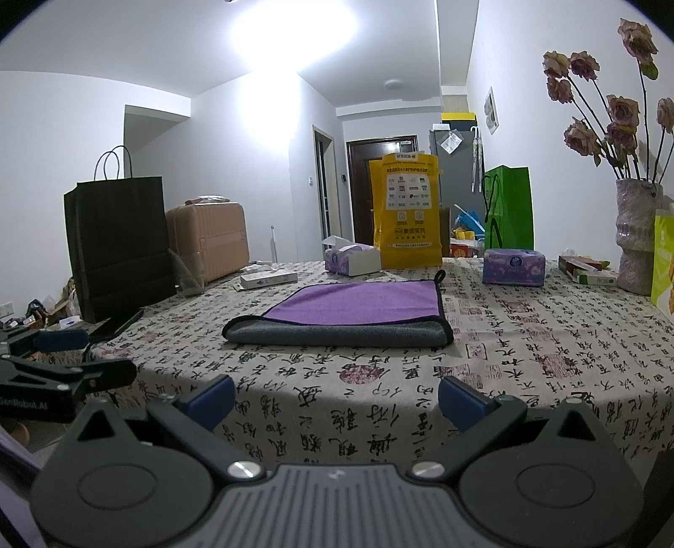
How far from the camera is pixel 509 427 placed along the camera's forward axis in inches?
2.75

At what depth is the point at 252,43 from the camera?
2.195 m

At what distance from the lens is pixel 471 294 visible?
0.541m

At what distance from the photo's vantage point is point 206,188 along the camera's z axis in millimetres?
3324

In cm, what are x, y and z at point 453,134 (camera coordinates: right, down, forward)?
(124.1, -182.5, 286.3)

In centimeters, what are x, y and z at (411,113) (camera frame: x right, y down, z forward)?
(118.3, -308.8, 431.5)

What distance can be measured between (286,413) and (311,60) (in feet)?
12.433

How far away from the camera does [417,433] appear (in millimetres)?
243

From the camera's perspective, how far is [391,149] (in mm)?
4646

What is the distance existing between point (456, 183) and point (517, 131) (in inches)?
61.17

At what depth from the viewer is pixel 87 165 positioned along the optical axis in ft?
6.394

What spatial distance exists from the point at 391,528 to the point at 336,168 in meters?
5.063

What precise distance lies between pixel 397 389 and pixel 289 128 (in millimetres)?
3430

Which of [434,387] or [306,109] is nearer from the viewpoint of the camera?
[434,387]

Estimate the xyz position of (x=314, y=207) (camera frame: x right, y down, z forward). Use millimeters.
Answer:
(-305, -1199, 3776)

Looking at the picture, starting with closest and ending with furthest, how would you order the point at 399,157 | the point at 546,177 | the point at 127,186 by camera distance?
the point at 127,186 < the point at 399,157 < the point at 546,177

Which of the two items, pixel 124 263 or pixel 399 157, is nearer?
pixel 124 263

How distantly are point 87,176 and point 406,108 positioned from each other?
4472mm

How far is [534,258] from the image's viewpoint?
530mm

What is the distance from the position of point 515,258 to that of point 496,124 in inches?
83.00

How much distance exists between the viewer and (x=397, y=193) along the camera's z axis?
755 millimetres

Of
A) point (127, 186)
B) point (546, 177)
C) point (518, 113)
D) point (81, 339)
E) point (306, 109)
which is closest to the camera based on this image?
point (81, 339)

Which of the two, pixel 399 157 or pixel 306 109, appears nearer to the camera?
pixel 399 157
